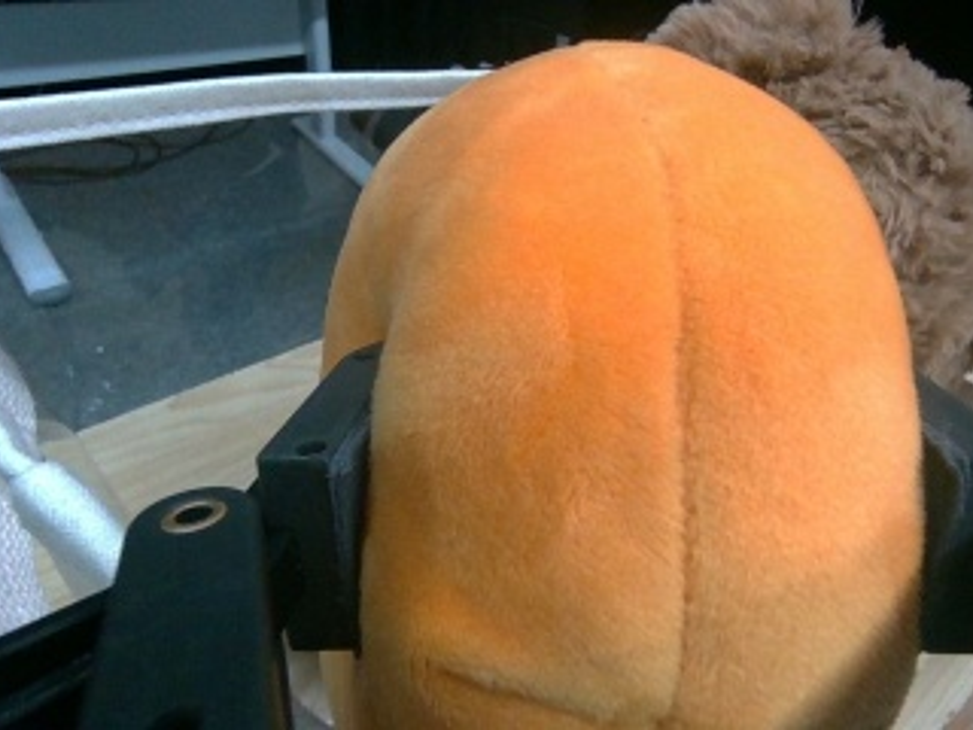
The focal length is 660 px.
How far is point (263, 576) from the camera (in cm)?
6.0
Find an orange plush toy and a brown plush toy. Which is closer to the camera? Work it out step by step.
Orange plush toy: pixel (627, 399), depth ≈ 6.4 cm
Brown plush toy: pixel (950, 168), depth ≈ 16.3 cm
Compare the depths: 6.4 < 16.3
Closer: orange plush toy
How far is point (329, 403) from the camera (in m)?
0.081
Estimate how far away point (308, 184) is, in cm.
168.0
